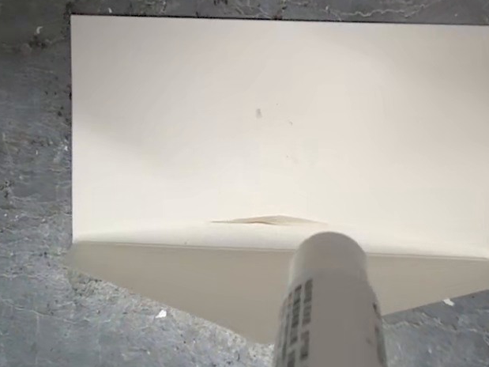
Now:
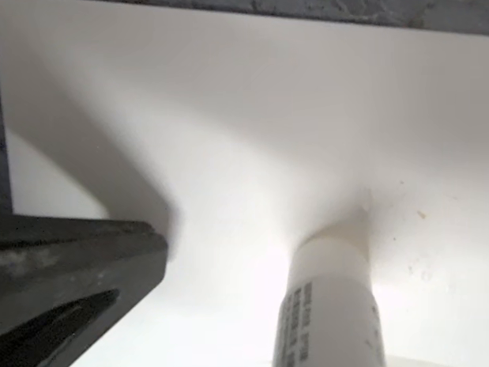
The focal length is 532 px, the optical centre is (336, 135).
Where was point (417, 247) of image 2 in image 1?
[290, 142]
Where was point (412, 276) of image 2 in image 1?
[289, 161]
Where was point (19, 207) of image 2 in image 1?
[74, 130]
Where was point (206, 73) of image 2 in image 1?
[173, 49]
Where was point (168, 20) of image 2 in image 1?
[155, 24]
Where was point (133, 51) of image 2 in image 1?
[137, 41]
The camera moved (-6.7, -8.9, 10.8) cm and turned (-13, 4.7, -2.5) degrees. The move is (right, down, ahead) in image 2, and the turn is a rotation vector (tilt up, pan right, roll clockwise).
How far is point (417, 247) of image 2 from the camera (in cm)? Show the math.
Match in image 1: (290, 142)
Lens distortion: small, but non-square pixels can throw off triangulation
Depth ≈ 15.2 cm
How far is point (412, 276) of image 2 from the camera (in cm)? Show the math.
Match in image 1: (289, 161)
Lens distortion: small, but non-square pixels can throw off triangulation
Depth ≈ 15.5 cm
